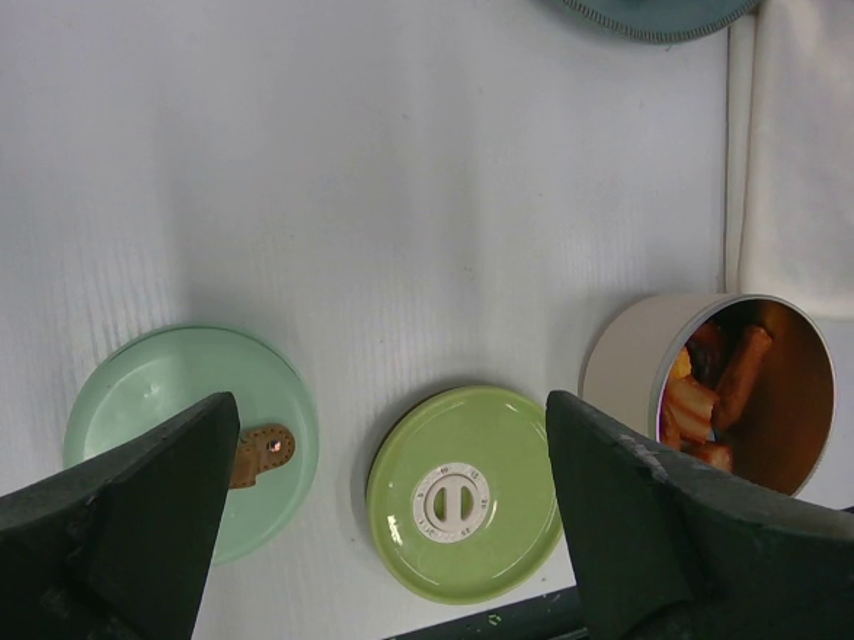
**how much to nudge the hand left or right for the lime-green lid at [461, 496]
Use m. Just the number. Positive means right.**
0.036

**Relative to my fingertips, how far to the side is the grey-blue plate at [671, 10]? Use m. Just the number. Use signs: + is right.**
0.149

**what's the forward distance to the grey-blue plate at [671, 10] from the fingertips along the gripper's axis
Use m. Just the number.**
0.238

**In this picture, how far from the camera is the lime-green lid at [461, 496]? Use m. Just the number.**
0.293

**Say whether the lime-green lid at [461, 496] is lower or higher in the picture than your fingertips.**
lower

